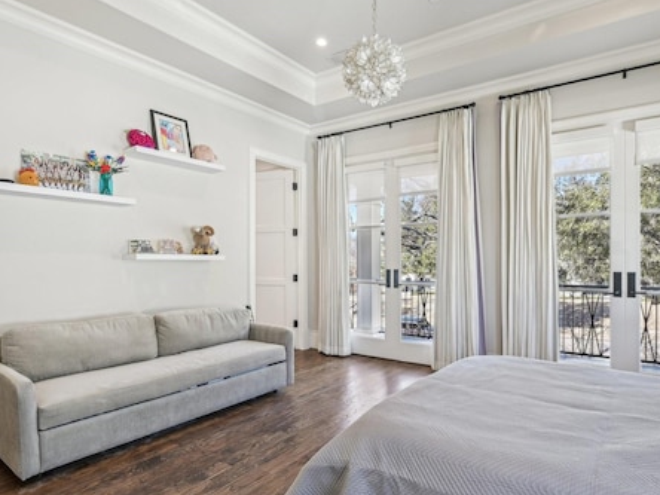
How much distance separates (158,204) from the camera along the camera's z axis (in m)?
3.89

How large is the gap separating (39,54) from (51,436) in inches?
105

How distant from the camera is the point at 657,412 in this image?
147cm

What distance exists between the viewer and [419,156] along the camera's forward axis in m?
4.67

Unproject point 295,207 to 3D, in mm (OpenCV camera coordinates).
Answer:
(-437, -521, 5451)

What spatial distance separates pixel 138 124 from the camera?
12.4ft

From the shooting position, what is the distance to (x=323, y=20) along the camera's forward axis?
3.58 metres

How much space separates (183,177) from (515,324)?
11.4 ft

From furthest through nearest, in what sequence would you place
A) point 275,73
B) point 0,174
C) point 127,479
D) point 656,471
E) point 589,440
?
1. point 275,73
2. point 0,174
3. point 127,479
4. point 589,440
5. point 656,471

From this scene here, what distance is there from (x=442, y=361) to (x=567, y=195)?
207cm

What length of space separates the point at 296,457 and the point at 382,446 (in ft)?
4.53

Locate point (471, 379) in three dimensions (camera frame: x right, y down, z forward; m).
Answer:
(0.70, 0.65, 1.94)

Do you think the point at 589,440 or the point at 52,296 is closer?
the point at 589,440

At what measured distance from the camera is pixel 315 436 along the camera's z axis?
2829mm

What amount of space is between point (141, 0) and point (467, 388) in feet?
11.3

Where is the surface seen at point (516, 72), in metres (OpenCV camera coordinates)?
(1.78, -1.66, 3.82)

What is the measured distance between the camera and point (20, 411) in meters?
2.26

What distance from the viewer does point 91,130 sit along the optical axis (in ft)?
11.4

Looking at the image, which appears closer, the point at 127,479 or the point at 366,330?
the point at 127,479

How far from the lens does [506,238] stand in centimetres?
388

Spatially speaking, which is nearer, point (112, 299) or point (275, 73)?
point (112, 299)

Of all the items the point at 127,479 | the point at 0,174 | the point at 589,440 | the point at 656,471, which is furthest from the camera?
the point at 0,174

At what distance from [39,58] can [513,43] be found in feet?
12.2
